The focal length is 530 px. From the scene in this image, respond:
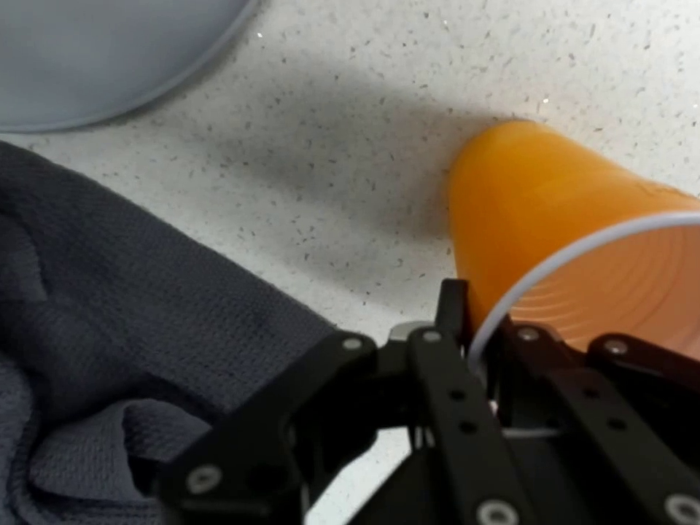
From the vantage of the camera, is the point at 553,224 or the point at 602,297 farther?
the point at 602,297

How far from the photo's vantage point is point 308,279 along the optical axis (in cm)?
26.9

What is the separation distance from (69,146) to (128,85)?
0.048 meters

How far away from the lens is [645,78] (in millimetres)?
212

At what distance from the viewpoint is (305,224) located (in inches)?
9.95

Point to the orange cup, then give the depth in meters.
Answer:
(553, 189), 0.145 meters

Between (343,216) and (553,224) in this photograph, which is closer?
(553,224)

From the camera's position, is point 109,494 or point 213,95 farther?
point 109,494

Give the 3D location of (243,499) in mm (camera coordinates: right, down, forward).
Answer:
(-16, 35, 80)

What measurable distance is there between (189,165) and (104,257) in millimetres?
61

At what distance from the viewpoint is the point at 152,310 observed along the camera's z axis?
26.4cm

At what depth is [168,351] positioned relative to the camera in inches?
10.63

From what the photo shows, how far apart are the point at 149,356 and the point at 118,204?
0.078 meters

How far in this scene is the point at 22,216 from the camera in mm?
252

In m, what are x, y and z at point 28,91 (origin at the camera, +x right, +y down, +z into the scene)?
(-0.128, -0.068, 0.215)

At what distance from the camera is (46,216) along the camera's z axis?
25.2 centimetres

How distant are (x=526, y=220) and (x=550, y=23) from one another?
0.106 m

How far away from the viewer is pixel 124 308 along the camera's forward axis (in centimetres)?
26.3
